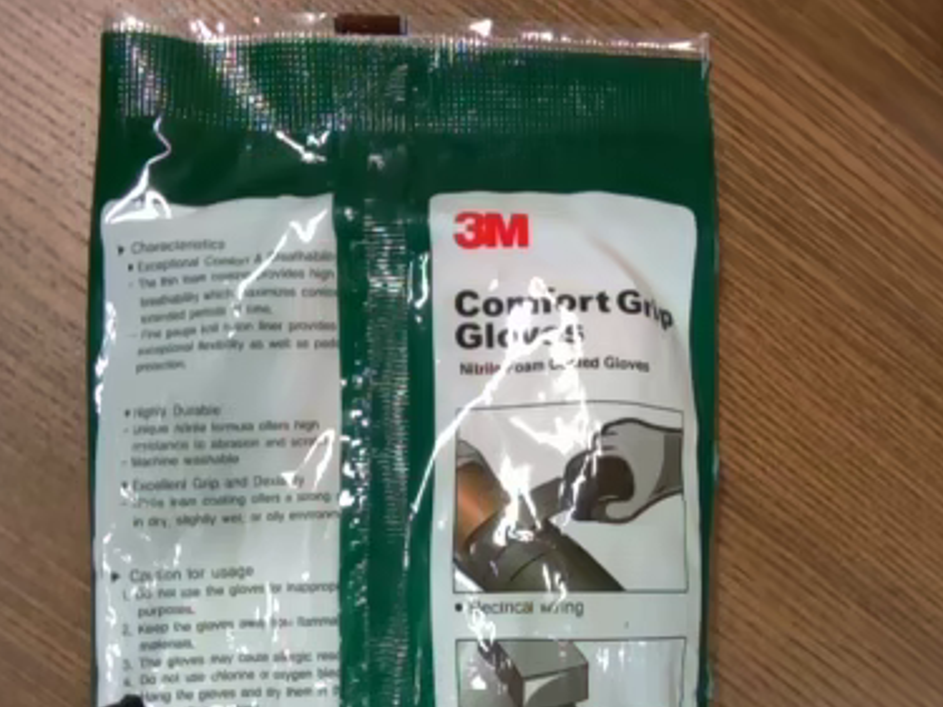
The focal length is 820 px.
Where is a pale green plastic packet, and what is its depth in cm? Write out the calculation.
Location: (403, 252)
Edges: (96, 459), (712, 459)
Apparent size = 712 - 96 = 616 px
Physical size: about 13.3 cm
Depth = focal length * physical size / apparent size = 820 * 13.3 / 616 = 17.7 cm
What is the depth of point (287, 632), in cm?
16.9
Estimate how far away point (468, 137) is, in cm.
18.5
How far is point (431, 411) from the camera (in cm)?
17.3
